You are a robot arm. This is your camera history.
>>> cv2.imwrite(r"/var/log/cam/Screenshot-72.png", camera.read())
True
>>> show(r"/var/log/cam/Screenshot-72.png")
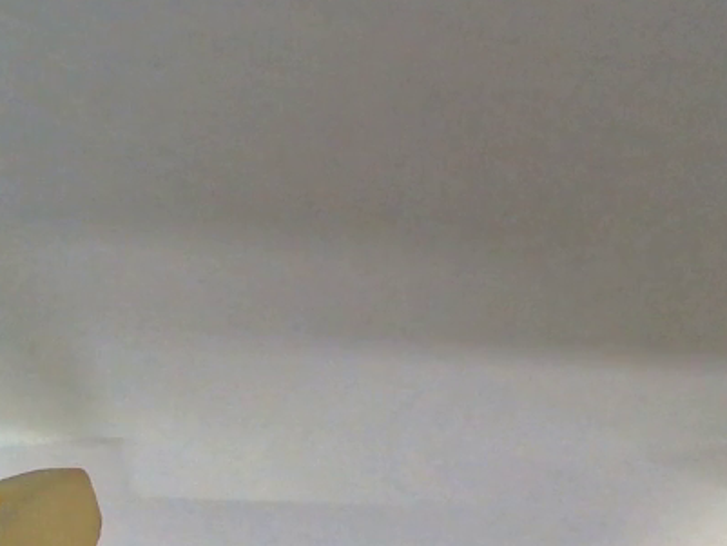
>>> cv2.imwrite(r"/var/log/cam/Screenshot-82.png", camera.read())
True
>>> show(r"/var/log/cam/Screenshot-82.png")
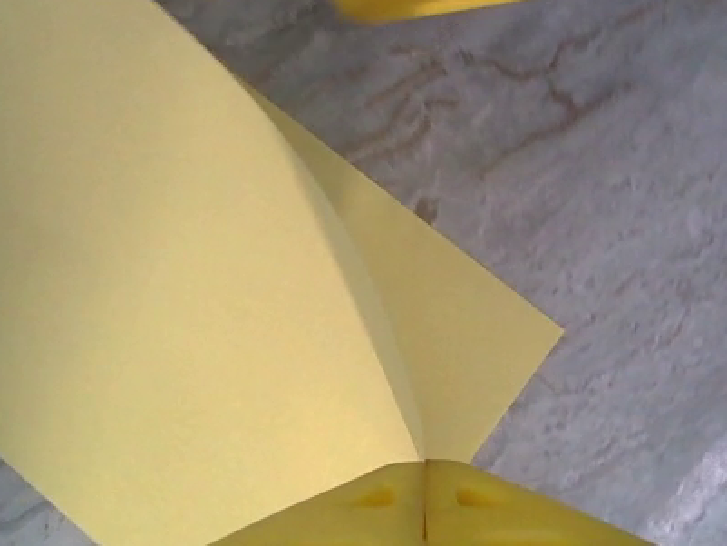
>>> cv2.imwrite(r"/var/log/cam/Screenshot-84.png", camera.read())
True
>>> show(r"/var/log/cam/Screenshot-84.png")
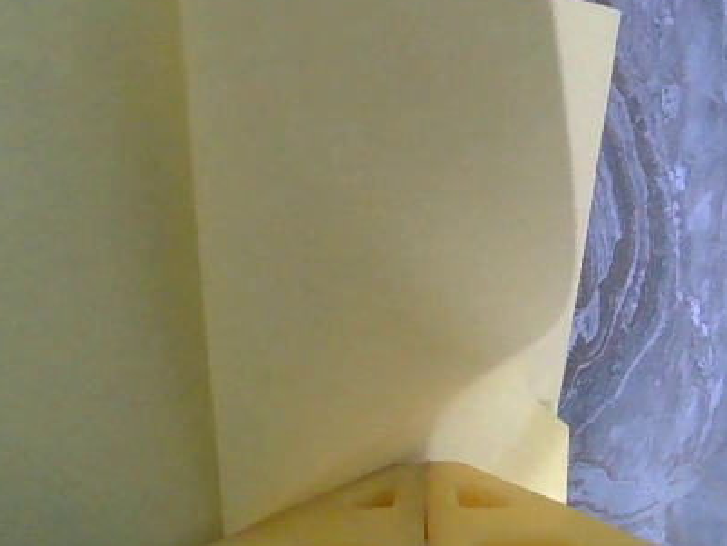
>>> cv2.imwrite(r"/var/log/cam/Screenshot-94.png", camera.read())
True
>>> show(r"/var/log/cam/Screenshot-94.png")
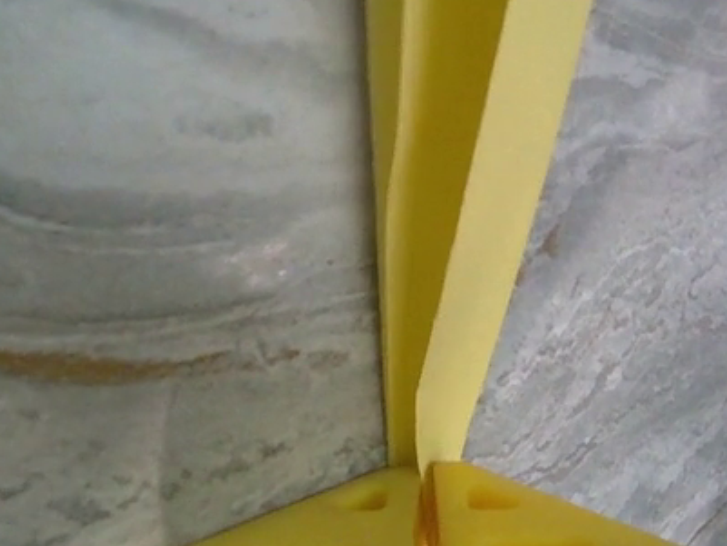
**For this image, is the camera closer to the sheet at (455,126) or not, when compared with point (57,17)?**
Nope.

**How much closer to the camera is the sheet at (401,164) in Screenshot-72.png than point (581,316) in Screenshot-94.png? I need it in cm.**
3.3

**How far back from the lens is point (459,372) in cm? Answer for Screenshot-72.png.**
9.2

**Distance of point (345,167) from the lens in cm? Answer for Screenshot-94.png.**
7.1

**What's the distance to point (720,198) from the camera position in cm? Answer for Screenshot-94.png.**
13.2

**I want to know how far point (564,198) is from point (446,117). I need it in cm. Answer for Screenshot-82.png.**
3.5

